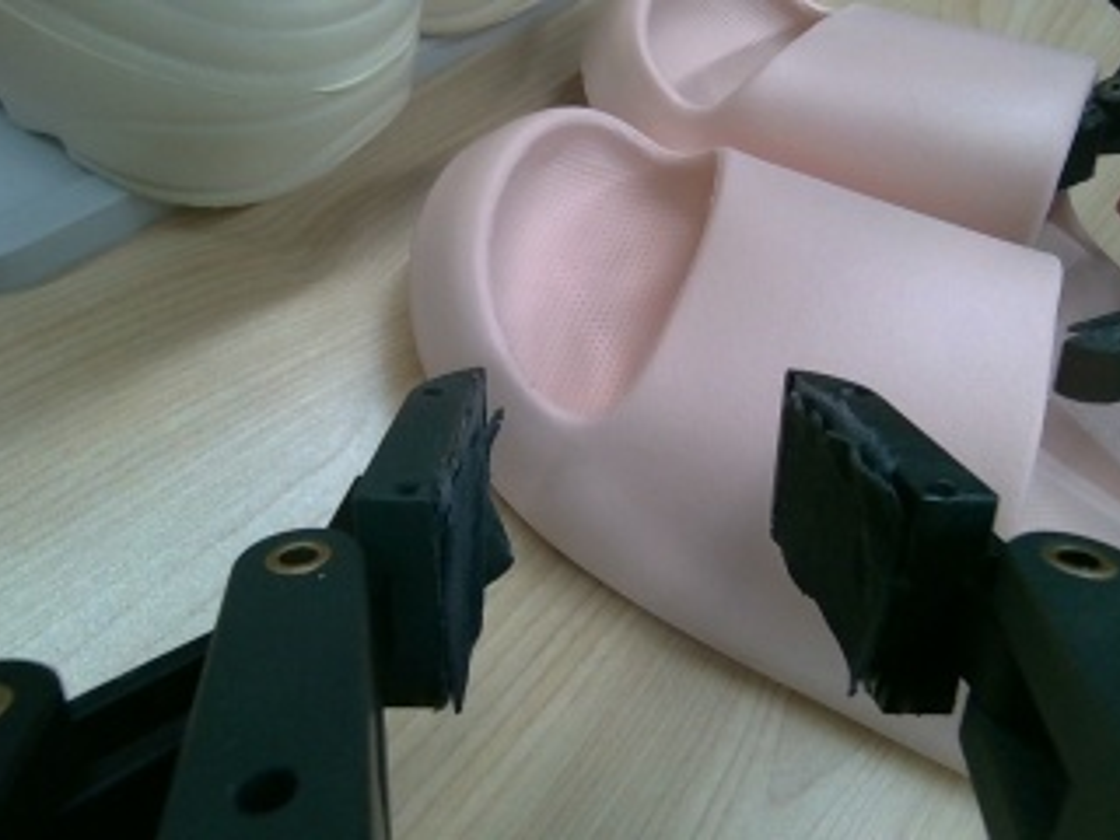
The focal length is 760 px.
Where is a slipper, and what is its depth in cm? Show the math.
Pixel: (638, 271)
Opposite edges: (662, 614), (868, 201)
Apparent span = sqrt((868 - 662)^2 + (614 - 201)^2) = 462 px
Actual span: about 10.7 cm
Depth = focal length * actual span / apparent span = 760 * 10.7 / 462 = 17.6 cm
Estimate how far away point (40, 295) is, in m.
0.17
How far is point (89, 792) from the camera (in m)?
0.06
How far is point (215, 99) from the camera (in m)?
0.15
